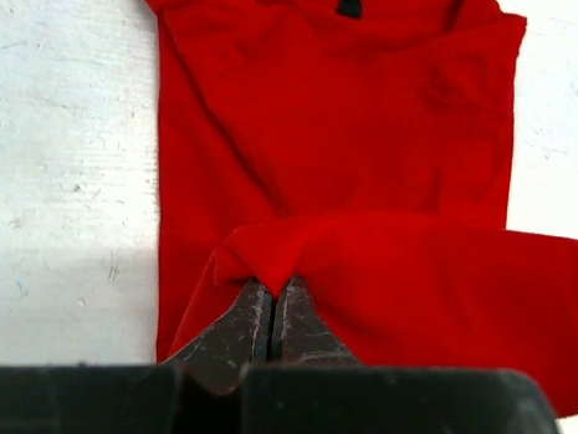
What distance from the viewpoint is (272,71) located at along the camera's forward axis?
0.880ft

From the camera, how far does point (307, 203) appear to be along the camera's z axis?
27.1cm

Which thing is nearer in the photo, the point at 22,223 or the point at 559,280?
the point at 559,280

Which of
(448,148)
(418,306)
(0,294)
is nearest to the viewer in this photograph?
(418,306)

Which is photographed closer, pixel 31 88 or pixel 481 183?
pixel 31 88

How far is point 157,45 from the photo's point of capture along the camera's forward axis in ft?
0.832

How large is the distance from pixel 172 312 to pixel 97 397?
222 millimetres

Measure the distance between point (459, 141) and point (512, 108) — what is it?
51mm

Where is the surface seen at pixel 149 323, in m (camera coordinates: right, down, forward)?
(-0.071, 0.054, 0.248)

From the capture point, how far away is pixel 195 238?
9.96 inches

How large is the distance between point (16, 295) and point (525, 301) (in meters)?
0.218

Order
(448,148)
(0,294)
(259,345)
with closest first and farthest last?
(259,345) → (0,294) → (448,148)

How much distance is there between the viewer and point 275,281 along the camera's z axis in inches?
5.10

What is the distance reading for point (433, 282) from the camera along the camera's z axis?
161 mm

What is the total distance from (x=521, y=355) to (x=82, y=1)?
0.816 ft

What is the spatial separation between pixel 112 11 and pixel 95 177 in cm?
8.3

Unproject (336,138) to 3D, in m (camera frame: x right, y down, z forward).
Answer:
(0.027, -0.044, 0.279)

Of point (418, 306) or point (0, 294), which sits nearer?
point (418, 306)

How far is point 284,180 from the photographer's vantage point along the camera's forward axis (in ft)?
0.871

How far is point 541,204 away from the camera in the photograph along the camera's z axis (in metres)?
0.339

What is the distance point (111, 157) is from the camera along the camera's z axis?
0.244 m

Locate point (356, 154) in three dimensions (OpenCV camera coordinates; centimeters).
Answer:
(3.9, -3.6, 28.3)

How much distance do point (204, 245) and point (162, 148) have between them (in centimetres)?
5.4
